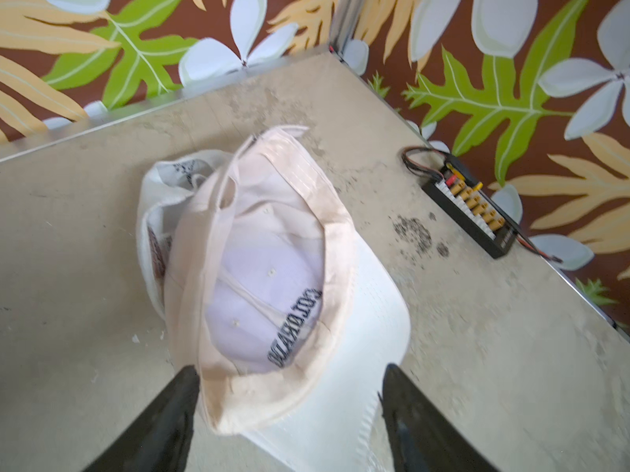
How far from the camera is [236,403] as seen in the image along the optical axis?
0.159 m

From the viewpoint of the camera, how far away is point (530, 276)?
40.2 centimetres

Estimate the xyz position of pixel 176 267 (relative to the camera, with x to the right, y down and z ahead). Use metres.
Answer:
(-0.106, 0.023, 0.194)

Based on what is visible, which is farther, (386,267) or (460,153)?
(460,153)

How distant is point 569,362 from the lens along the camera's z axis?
0.360 meters

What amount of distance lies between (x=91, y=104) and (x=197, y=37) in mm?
163

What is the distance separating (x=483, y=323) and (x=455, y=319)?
0.040 m

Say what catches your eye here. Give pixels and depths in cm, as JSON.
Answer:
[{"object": "cap", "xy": [273, 285], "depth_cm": 27.1}]

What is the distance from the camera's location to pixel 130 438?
0.061 meters

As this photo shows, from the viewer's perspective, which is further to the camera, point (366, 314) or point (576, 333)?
point (576, 333)

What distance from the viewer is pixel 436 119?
51.3 centimetres

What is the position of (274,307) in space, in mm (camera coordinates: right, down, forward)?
(-42, 67, 264)

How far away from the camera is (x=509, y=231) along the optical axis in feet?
1.321

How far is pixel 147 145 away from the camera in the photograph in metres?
0.308

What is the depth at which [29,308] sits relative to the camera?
208 millimetres

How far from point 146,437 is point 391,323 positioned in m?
0.239

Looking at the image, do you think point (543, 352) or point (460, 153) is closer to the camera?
point (543, 352)

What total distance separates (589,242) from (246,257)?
0.522 m
